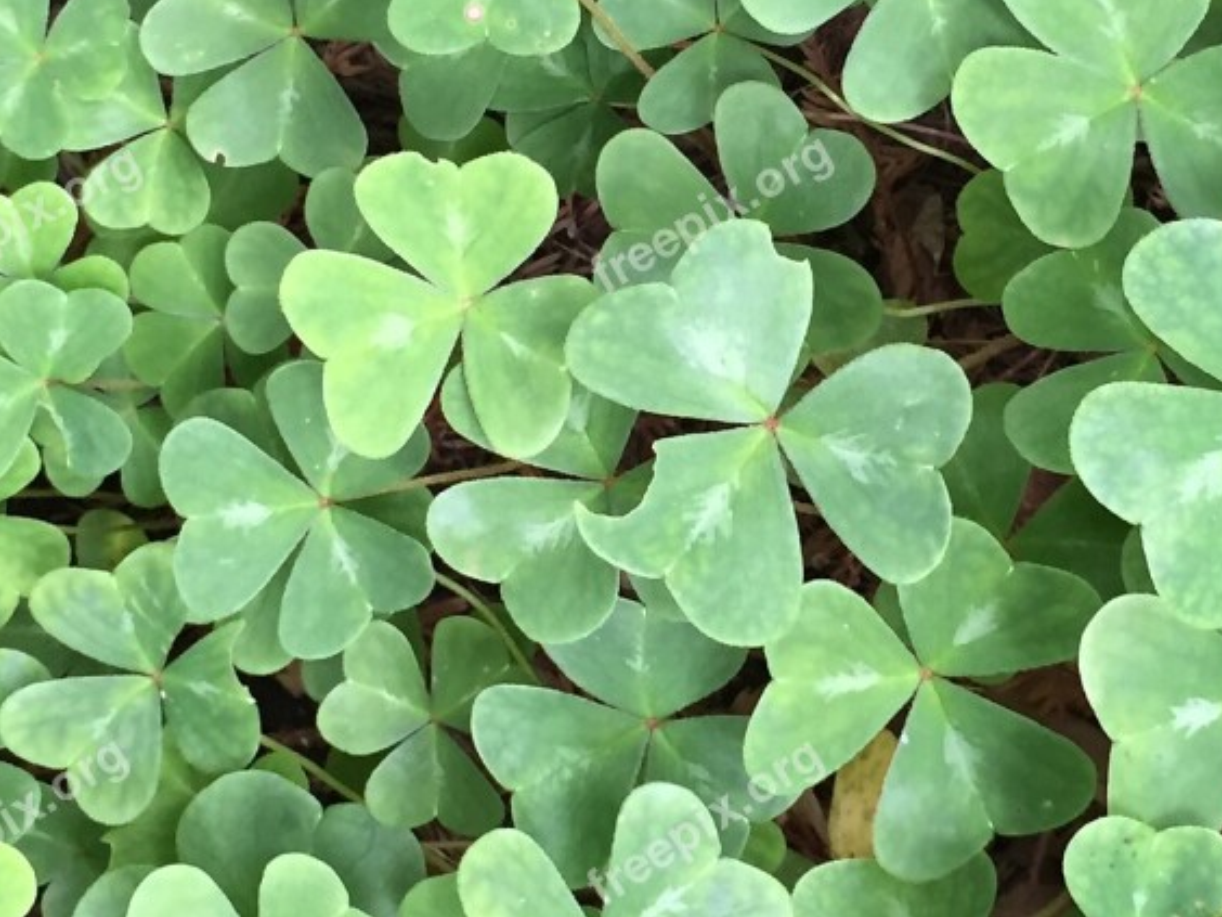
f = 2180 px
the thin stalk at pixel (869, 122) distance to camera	326 millimetres
